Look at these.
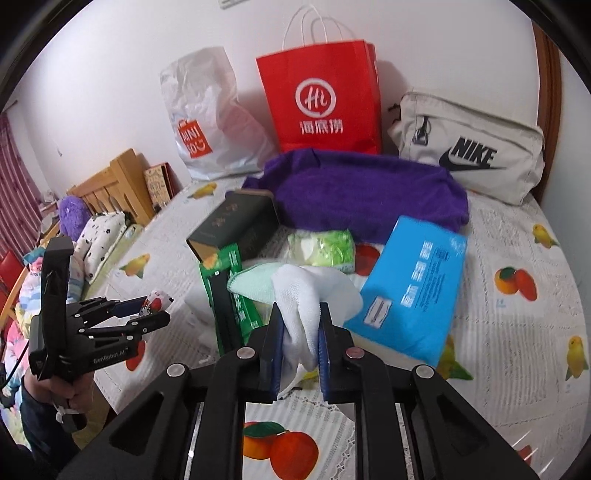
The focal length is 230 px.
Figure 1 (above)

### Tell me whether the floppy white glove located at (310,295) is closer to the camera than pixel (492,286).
yes

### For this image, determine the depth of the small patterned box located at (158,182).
77.8 cm

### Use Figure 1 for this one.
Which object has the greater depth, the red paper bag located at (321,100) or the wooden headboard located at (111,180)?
the wooden headboard

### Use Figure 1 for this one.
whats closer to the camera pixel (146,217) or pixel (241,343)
pixel (241,343)

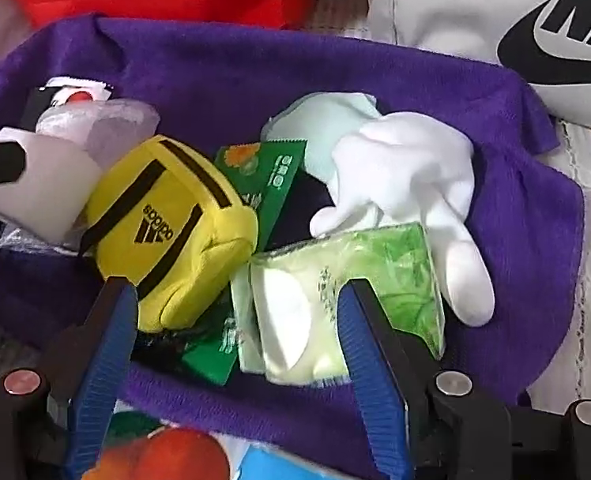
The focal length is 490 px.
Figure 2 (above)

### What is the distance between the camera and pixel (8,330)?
20.0 cm

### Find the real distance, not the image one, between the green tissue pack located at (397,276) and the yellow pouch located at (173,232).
10.1 cm

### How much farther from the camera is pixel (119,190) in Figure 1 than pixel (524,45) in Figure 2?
63.0 cm

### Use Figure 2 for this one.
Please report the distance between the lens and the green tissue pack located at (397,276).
17.3 cm

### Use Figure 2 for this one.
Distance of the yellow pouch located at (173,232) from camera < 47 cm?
yes

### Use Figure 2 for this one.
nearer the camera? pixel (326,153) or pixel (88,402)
pixel (88,402)

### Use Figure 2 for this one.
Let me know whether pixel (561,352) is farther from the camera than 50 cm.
no

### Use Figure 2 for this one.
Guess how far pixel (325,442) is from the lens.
16.1 cm

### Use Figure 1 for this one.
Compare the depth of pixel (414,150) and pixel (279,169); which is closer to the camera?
pixel (414,150)

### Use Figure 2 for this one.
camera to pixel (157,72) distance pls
30.5 cm

